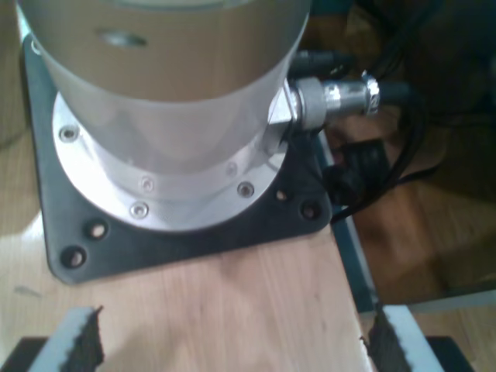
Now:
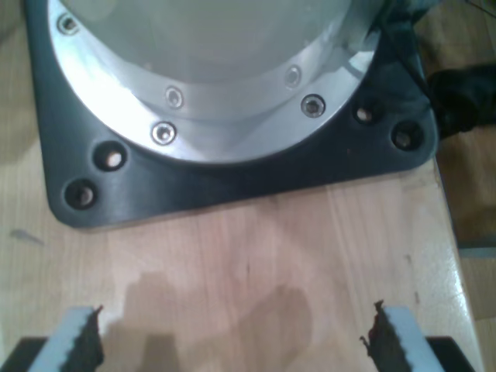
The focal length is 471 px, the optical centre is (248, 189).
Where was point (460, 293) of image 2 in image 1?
[355, 320]
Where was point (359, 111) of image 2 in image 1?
[278, 193]
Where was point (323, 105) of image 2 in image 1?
[252, 189]
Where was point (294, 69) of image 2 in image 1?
[232, 165]
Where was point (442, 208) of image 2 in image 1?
[337, 260]
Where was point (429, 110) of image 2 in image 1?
[324, 192]
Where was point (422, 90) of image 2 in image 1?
[318, 178]
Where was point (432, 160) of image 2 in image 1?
[328, 225]
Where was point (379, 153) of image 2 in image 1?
[292, 221]
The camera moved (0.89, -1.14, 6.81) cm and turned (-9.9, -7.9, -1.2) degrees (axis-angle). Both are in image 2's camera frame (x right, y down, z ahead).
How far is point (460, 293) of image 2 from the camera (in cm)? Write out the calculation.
Match in image 1: (355, 320)
Lens distortion: small
With the camera's turn undone = (355, 320) rotated by (9.9, 7.9, 1.2) degrees = (419, 242)
Shift in y = 242 - 293 = -51 px
Pixels from centre = 242 - 189 = 53 px
Depth = (focal length * move down - pixels from centre * move ahead) / shift = (471 * (-1.14) - 53 * 6.81) / (-51) = (-536.94 - 360.93) / (-51) = -897.87 / (-51) = 17.6 cm
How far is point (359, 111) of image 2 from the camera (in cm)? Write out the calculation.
Match in image 1: (278, 193)
Lens distortion: small
With the camera's turn undone = (278, 193) rotated by (9.9, 7.9, 1.2) degrees = (346, 111)
Shift in x = 346 - 359 = -13 px
Pixels from centre = 346 - 248 = 98 px
Depth = (focal length * move right - pixels from centre * move ahead) / shift = (471 * 0.89 - 98 * 6.81) / (-13) = (419.19 - 667.38) / (-13) = -248.19 / (-13) = 19.1 cm
